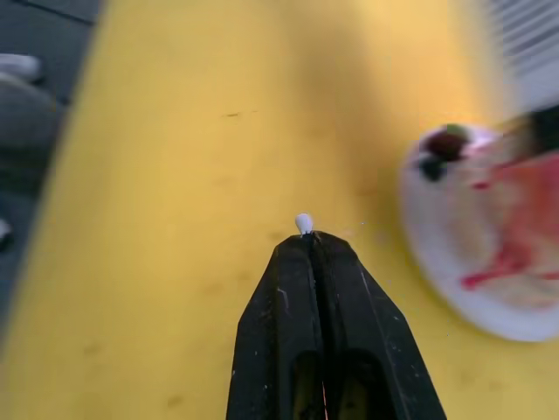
Q1. In this picture, how far from the camera is the white plate @ column 454, row 294 (centimeters)?
A1. 16.5 centimeters

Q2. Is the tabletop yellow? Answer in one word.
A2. Yes

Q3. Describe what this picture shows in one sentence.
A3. A black gripper points over a yellow surface, with a blurry white plate holding red, pale and dark items on the right.

Q4. Looking at this photo, what's the depth of the spot at column 505, row 220 (centimeters)?
A4. 14.5 centimeters

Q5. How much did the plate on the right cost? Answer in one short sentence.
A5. I can't tell the plate's price from the photo.

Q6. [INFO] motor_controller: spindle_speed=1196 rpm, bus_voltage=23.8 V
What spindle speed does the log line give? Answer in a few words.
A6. 1196 rpm

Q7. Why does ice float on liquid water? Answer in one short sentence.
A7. Ice floats because it is less dense than liquid water.

